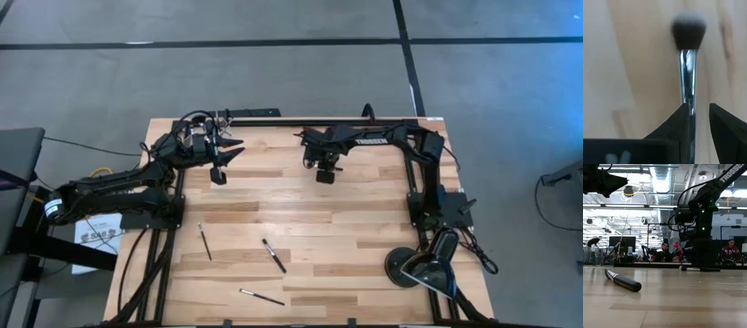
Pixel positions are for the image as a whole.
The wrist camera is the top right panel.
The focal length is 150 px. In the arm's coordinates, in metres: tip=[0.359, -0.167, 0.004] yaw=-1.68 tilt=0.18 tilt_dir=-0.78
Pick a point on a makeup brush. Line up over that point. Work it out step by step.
Makeup brush: at (687, 59)
Going straight down, the gripper lands at: (696, 102)
Error right in the picture ≈ -0.007 m
Error up in the picture ≈ 0.034 m
Picture right, in the arm's axes = (cos(yaw), sin(yaw)) = (cos(-1.68), sin(-1.68)) = (-0.109, -0.994)
Picture up, in the arm's axes = (-sin(yaw), cos(yaw)) = (0.994, -0.109)
Move = error right · picture right + error up · picture up = -0.007 · (-0.109, -0.994) + 0.034 · (0.994, -0.109) = (0.035, 0.003) m
Goal = tip + move = (0.359, -0.167) + (0.035, 0.003) = (0.394, -0.164) m
Distance to move = √(0.035² + 0.003²) = 0.035 m
Lined up already (within 0.02 m)? 0.035 ≥ 0.02, so no
